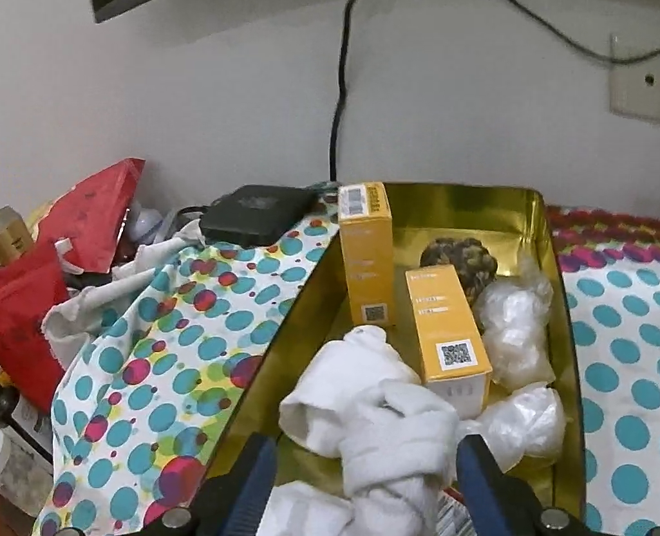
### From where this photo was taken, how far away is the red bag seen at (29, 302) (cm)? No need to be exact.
I'd estimate 32cm.

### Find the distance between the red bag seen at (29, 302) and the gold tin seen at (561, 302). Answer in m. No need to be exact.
About 0.46m.

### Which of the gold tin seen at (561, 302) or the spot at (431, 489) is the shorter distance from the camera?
The spot at (431, 489) is nearer the lens.

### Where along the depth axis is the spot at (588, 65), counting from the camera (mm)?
Close to 290mm.

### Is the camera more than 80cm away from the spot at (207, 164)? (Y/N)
N

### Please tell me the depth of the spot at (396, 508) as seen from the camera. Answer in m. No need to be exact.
The camera is 0.11m from the spot at (396, 508).

